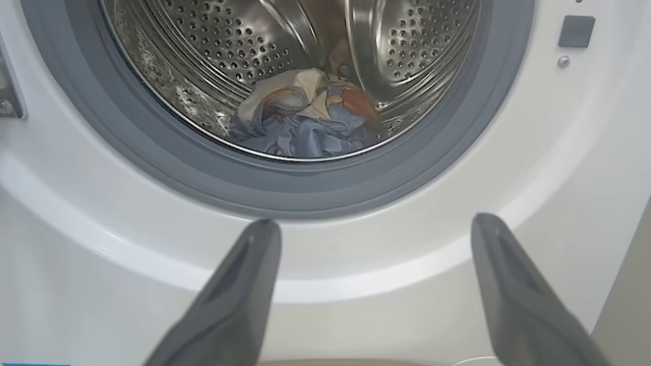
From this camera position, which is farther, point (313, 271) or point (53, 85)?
point (313, 271)

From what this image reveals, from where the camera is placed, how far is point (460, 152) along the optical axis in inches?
13.98

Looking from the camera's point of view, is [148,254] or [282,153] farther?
[282,153]

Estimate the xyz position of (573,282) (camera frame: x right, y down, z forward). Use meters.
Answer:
(0.218, 0.089, 0.410)

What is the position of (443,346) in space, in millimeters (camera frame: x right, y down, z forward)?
(113, 156, 463)

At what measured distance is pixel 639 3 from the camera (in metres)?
0.27

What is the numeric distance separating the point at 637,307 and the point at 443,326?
40.3cm

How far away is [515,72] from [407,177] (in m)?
0.11

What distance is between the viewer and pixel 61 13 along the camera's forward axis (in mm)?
296

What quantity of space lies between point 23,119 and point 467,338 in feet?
1.31

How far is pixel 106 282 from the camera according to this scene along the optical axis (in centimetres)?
41.6

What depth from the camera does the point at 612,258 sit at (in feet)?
1.29

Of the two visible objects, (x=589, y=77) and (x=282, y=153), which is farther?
(x=282, y=153)

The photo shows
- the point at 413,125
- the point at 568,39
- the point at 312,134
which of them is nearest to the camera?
the point at 568,39

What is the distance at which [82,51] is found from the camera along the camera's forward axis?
12.34 inches

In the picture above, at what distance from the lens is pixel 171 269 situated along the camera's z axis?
419 mm

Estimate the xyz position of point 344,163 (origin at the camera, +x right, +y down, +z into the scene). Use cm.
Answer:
(1.6, -1.6, 40.3)

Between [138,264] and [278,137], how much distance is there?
0.674 feet

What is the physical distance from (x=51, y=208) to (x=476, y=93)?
1.040 feet

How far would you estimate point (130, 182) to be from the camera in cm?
37.4

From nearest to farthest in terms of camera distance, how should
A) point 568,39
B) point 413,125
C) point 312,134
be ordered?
1. point 568,39
2. point 413,125
3. point 312,134

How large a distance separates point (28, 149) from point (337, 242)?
0.764 feet

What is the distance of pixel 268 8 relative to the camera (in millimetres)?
615
